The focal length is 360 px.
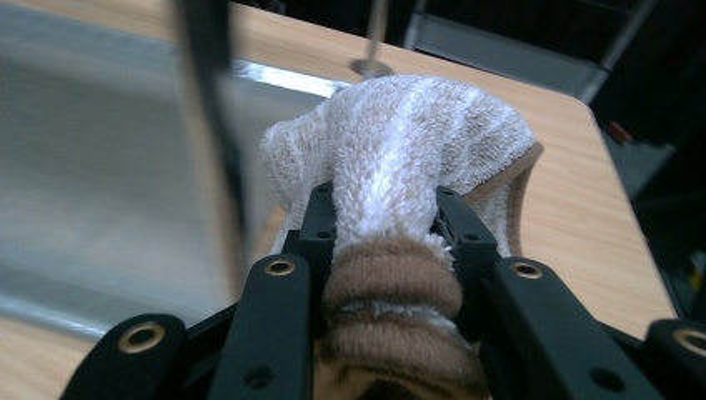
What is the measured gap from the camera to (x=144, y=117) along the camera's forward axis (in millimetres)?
272

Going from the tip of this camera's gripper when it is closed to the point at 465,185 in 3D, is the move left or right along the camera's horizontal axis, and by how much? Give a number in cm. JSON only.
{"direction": "right", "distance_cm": 3.2}

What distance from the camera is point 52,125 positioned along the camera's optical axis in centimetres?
24.9

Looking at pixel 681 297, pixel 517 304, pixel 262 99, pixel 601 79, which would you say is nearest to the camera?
pixel 517 304

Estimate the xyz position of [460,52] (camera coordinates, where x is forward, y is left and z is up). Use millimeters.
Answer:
(1499, -449, 612)

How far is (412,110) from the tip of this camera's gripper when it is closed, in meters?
0.041

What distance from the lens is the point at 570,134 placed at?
0.360 m

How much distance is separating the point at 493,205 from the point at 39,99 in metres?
0.326

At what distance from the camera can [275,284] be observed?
6.8cm

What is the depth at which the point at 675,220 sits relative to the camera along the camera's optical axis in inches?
41.08

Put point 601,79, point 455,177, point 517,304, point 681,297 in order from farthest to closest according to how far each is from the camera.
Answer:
1. point 601,79
2. point 681,297
3. point 455,177
4. point 517,304

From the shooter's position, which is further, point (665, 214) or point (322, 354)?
point (665, 214)

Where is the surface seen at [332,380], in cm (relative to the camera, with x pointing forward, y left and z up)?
(7.2, 0.4, -3.6)

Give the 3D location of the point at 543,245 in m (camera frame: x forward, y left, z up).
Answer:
(0.237, -0.126, -0.030)

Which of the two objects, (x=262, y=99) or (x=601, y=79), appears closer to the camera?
(x=262, y=99)

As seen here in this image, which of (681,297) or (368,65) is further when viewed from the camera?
(681,297)

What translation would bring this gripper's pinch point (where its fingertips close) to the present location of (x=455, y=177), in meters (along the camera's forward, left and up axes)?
(0.015, -0.028, 0.014)

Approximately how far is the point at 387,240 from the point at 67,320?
0.523 feet

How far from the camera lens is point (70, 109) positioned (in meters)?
0.266

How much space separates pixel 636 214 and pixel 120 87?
132.3 cm

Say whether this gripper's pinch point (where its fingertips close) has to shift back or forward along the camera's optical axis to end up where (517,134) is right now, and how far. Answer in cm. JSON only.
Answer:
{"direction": "forward", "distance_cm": 2.3}

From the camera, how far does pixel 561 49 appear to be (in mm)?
1433

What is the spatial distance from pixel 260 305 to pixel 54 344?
0.146 meters

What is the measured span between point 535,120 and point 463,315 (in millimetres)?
348

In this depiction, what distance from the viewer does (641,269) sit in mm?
235

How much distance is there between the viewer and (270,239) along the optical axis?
207mm

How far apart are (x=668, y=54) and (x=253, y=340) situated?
2029 mm
